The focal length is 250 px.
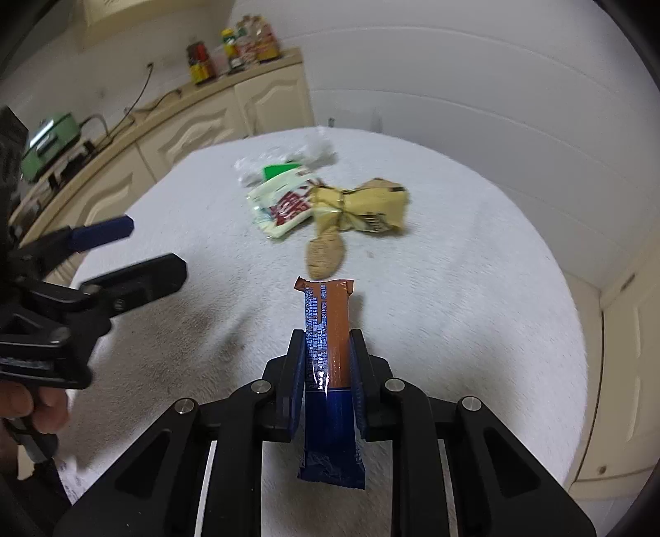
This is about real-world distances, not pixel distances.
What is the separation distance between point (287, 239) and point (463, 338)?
13.9cm

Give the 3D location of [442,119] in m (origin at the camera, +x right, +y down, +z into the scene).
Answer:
(0.465, -0.584, 0.771)

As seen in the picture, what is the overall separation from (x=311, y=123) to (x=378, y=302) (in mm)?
1248

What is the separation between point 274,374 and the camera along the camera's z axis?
0.086m

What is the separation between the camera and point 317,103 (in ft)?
3.333

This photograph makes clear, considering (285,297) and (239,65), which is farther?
(239,65)

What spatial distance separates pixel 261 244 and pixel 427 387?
152mm

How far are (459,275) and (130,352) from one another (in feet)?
0.803

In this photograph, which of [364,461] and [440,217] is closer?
[364,461]

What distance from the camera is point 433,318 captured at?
0.133 metres

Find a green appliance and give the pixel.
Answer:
[50, 141]

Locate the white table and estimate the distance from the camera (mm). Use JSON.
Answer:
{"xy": [474, 289], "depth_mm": 139}

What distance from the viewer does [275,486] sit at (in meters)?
0.089

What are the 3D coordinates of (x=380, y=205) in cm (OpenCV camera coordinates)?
(3.8, -4.3, 15.9)

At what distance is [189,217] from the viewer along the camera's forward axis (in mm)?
238

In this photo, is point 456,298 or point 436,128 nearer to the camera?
point 456,298

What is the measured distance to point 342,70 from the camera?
821mm

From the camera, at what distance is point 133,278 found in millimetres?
87

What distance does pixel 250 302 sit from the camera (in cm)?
16.0
